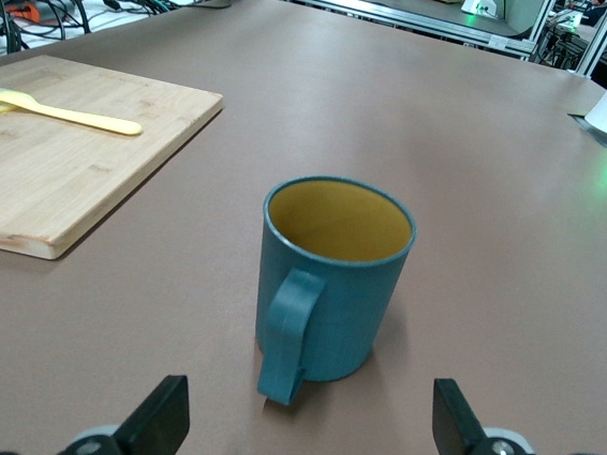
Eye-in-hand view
Which way should the camera turn, right or left, for the cutting board @ x=62, y=175 to leave the frame before whatever is at the centre of the current view does?
a) right
b) left
Answer: a
Suppose a robot must pull the cutting board @ x=62, y=175, not push it, so it ends up further off-centre in the image. Which side of the cutting board @ x=62, y=175 should the gripper hold, left or right?
a) left
b) right
Answer: a
